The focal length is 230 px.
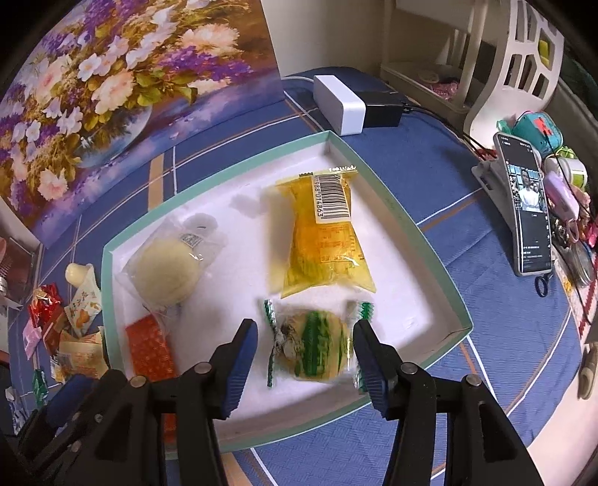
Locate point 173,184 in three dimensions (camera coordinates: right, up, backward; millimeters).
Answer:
(-167, 102, -251)

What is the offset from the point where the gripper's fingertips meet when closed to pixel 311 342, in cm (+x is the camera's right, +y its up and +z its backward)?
(0.5, -1.5, -1.4)

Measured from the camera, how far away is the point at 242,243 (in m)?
0.203

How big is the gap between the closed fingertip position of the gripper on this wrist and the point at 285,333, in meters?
0.024

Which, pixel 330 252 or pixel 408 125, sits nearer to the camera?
pixel 330 252

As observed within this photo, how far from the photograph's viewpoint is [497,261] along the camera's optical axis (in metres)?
0.172

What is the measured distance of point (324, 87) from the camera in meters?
0.235

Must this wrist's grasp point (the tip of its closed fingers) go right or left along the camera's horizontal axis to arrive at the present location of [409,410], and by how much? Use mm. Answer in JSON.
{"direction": "right", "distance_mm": 32}

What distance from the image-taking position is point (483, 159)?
0.223 meters

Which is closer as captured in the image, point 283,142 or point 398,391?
point 398,391

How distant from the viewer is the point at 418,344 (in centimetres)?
15.5

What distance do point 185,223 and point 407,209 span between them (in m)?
0.227

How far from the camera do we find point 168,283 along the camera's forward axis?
0.527 feet

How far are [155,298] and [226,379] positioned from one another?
0.131m

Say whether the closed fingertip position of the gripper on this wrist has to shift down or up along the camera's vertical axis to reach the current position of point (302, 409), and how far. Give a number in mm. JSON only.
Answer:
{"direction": "down", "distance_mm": 73}

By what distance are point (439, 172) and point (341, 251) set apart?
17.9 cm

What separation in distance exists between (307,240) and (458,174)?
21.5 cm

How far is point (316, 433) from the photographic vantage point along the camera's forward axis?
139 millimetres

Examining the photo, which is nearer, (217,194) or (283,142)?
(217,194)

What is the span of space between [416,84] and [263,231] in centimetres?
41.1

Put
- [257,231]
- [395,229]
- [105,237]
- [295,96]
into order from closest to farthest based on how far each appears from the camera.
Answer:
[395,229] → [257,231] → [105,237] → [295,96]

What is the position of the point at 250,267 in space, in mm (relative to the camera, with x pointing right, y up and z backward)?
(-44, -3, -193)

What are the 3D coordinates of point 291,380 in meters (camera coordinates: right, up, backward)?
(-0.008, -0.087, -0.156)

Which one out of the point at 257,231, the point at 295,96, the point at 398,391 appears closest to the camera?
the point at 398,391

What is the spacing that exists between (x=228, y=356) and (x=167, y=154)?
33.7 centimetres

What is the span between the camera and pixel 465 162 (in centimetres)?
22.3

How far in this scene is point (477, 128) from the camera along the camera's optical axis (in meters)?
0.224
